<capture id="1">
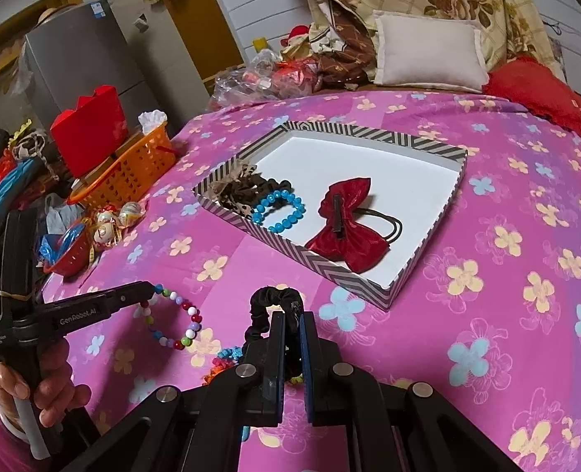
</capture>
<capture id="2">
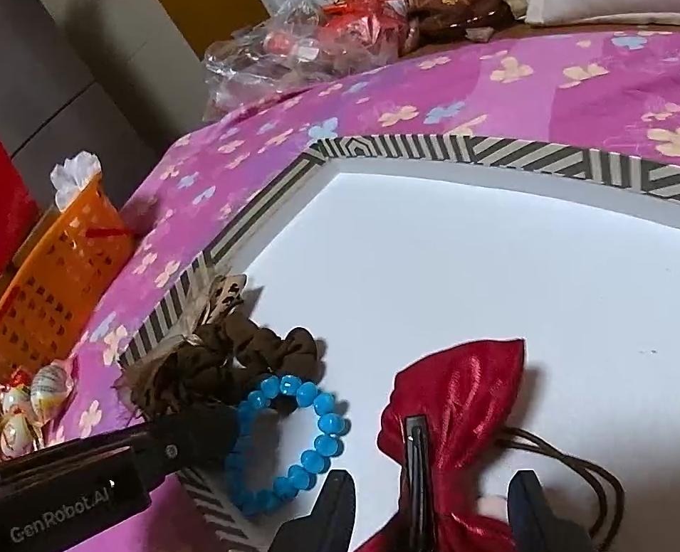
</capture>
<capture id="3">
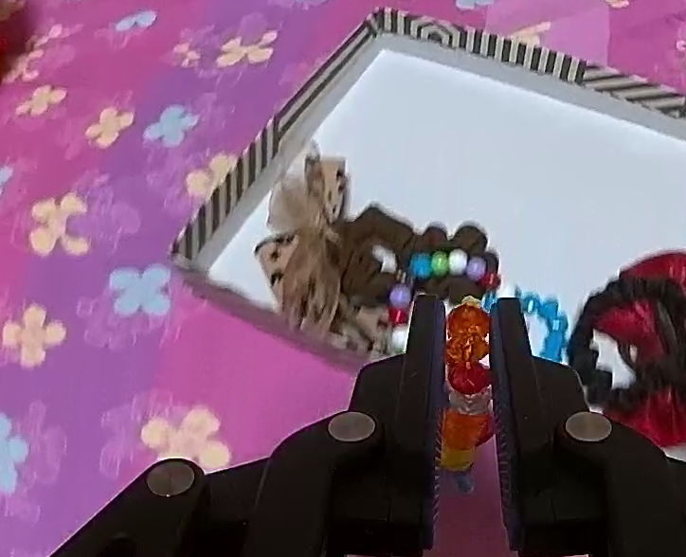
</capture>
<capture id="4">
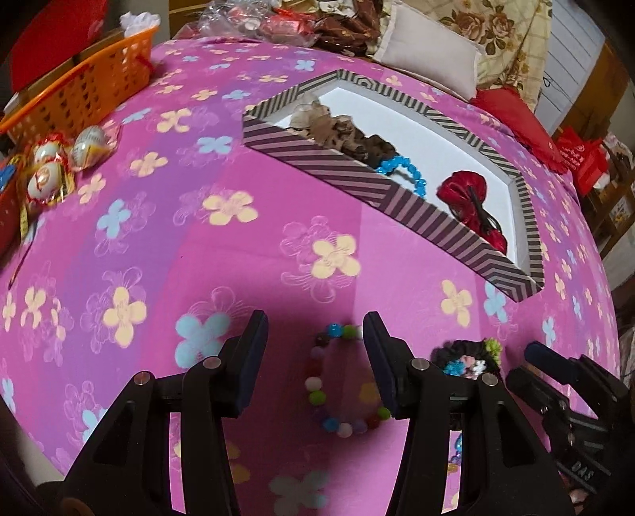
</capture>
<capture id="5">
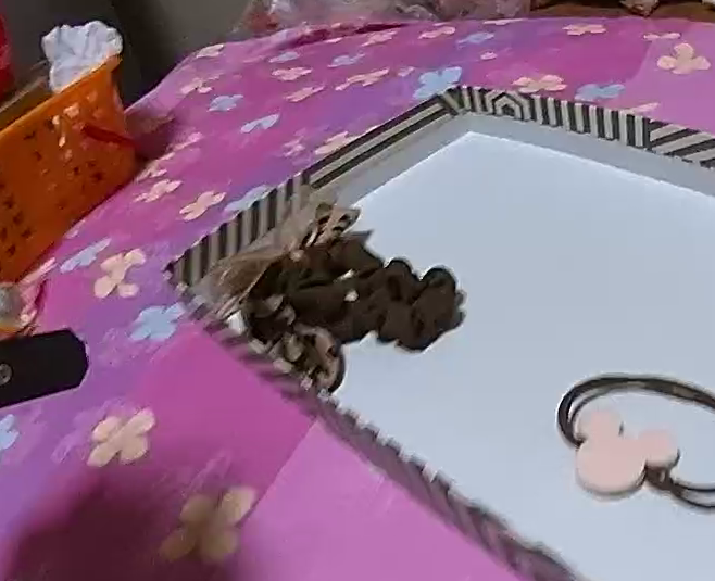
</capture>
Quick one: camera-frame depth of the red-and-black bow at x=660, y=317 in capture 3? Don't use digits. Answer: twenty-four centimetres
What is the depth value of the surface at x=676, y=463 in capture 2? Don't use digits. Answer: ten centimetres
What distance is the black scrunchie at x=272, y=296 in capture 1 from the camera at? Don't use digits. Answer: fourteen centimetres
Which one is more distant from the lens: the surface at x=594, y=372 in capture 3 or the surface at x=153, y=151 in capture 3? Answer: the surface at x=153, y=151 in capture 3
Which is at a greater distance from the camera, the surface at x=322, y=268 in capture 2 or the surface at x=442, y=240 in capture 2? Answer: the surface at x=322, y=268 in capture 2
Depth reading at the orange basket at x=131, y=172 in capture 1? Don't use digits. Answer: fifty-two centimetres
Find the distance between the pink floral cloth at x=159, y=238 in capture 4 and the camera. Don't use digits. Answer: sixteen centimetres
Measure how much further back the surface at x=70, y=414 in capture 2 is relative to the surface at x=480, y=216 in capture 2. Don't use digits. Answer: thirteen centimetres
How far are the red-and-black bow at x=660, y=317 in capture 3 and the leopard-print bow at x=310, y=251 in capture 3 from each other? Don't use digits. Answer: sixteen centimetres
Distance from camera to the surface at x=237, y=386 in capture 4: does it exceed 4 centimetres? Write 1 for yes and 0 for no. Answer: 1
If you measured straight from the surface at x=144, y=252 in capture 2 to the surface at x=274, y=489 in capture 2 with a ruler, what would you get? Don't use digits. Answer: forty-five centimetres
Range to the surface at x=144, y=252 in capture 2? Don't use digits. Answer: fifty-four centimetres
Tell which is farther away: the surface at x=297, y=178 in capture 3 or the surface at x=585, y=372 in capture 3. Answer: the surface at x=297, y=178 in capture 3
